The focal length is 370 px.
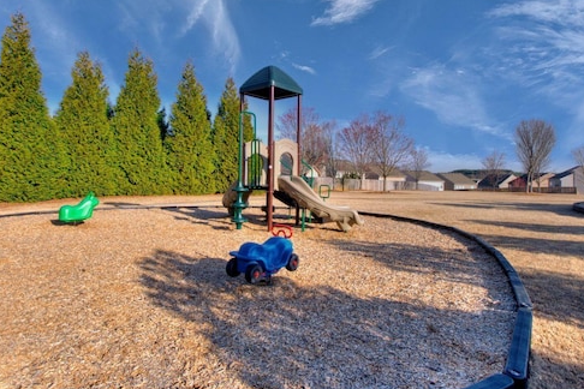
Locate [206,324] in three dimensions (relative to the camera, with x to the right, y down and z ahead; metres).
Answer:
(-0.76, 1.15, 3.30)

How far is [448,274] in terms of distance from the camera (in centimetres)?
501

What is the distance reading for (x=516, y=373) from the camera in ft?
6.83

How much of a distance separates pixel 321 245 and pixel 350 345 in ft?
13.4

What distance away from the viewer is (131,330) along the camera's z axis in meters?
3.15

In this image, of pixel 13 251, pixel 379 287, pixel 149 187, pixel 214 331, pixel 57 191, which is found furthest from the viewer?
pixel 149 187

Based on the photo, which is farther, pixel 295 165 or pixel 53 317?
pixel 295 165

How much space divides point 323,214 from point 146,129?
15.5 m

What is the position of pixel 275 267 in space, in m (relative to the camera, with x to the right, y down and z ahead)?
(-0.20, 0.88, 4.53)

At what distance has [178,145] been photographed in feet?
70.3

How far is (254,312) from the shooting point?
360 cm

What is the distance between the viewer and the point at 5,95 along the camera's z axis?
15133 millimetres

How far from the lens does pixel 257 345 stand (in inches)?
114

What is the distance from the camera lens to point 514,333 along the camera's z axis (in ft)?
9.05

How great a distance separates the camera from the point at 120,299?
3916 mm

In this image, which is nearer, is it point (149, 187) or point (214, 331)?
point (214, 331)

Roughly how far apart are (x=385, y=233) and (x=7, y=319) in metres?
6.80

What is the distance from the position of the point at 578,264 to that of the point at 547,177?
75094 mm

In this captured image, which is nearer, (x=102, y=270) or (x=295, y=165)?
(x=102, y=270)

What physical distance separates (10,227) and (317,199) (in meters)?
6.93

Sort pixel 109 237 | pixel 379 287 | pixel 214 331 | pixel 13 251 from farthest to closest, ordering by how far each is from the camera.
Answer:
pixel 109 237
pixel 13 251
pixel 379 287
pixel 214 331

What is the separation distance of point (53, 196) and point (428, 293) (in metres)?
18.0

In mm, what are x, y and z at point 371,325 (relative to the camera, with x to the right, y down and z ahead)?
(691, 1140, 3285)
